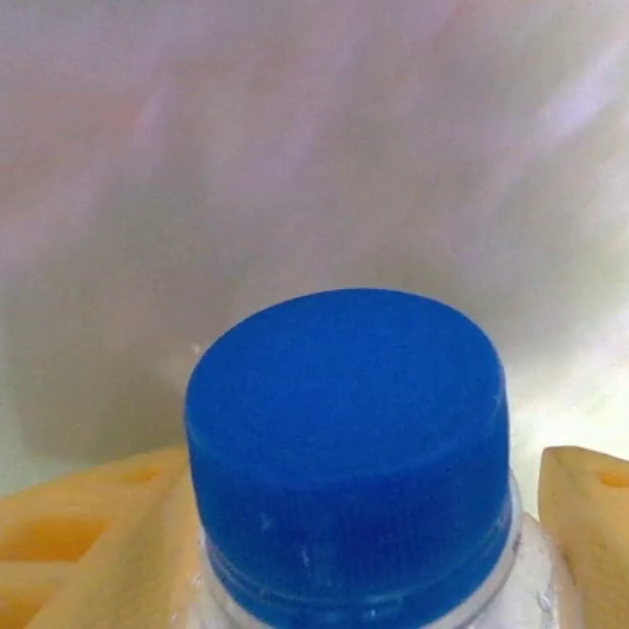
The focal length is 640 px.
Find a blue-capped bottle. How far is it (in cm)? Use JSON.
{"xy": [358, 494], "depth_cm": 6.5}
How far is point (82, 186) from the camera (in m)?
0.076
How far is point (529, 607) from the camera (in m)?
0.076
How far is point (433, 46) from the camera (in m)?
0.083
